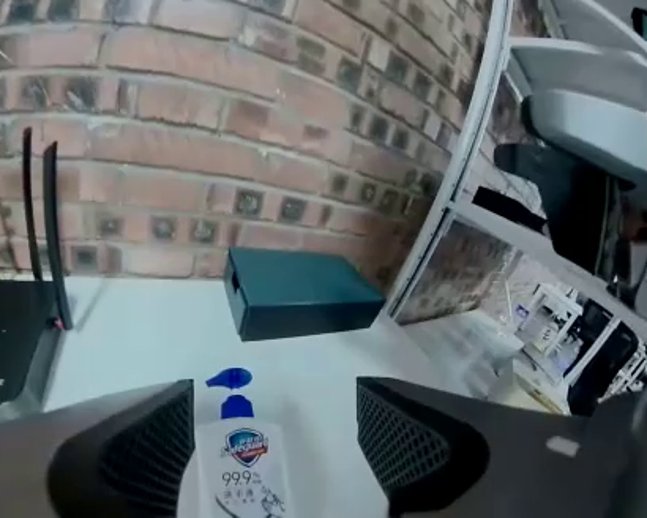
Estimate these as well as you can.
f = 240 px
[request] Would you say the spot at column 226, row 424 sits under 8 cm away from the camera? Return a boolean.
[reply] false
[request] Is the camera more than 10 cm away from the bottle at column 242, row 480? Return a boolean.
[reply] true
